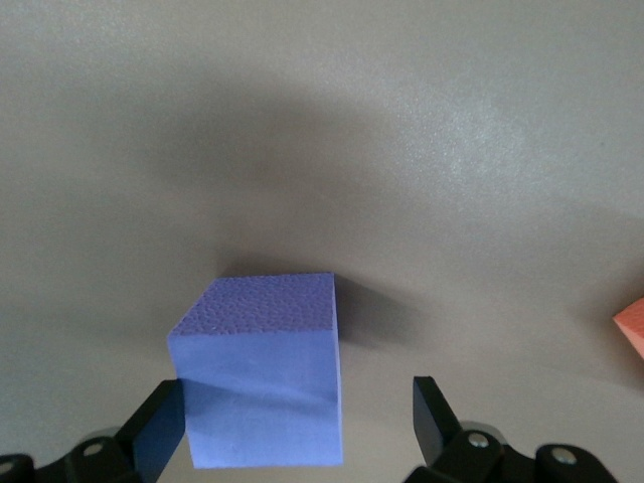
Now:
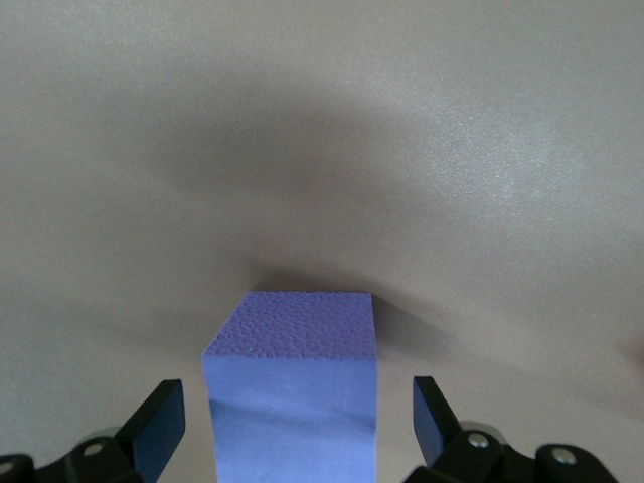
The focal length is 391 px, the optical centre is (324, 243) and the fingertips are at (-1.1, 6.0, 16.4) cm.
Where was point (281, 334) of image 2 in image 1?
[244, 313]
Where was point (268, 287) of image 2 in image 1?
[235, 273]
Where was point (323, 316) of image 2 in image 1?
[286, 295]
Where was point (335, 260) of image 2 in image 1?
[298, 243]
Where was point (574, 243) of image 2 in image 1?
[520, 213]
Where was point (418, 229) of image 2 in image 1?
[374, 209]
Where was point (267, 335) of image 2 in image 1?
[230, 315]
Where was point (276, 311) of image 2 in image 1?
[241, 294]
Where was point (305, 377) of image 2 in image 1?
[266, 350]
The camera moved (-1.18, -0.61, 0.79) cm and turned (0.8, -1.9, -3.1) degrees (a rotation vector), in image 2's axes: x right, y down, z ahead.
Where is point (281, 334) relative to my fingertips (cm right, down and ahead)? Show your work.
In image 1: (244, 313)
Lens distortion: small
Corrected for the turn = (244, 313) rotated by (-0.8, 1.9, 3.1) degrees = (253, 314)
Parallax in x = 253 - 281 = -28 px
Pixels from centre = 253 - 324 = -71 px
Depth = (focal length * move right - pixels from centre * move ahead) / parallax = (391 * (-1.18) - (-71) * 0.79) / (-28) = (-461.38 - (-56.09)) / (-28) = -405.29 / (-28) = 14.5 cm
Right of the camera = (x - centre x) * depth / focal length = (281 - 324) * 14.5 / 391 = -1.6 cm
Down from the camera = (y - centre y) * depth / focal length = (334 - 243) * 14.5 / 391 = 3.4 cm
Offset = (right, down, depth) - fingertips = (-1.6, 3.4, 14.5) - (-1.1, 6.0, 16.4) = (-0.5, -2.6, -1.9) cm
Between the fingers? no
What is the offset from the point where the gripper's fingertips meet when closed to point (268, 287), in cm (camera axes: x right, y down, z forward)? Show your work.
In image 1: (235, 273)
Lens distortion: small
Corrected for the turn = (235, 273) rotated by (-0.8, 1.9, 3.1) degrees = (247, 274)
Parallax in x = 247 - 268 = -21 px
Pixels from centre = 247 - 324 = -77 px
Depth = (focal length * move right - pixels from centre * move ahead) / parallax = (391 * (-1.18) - (-77) * 0.79) / (-21) = (-461.38 - (-60.83)) / (-21) = -400.55 / (-21) = 19.1 cm
Right of the camera = (x - centre x) * depth / focal length = (268 - 324) * 19.1 / 391 = -2.7 cm
Down from the camera = (y - centre y) * depth / focal length = (287 - 243) * 19.1 / 391 = 2.1 cm
Offset = (right, down, depth) - fingertips = (-2.7, 2.1, 19.1) - (-1.1, 6.0, 16.4) = (-1.6, -3.9, 2.7) cm
Between the fingers? no
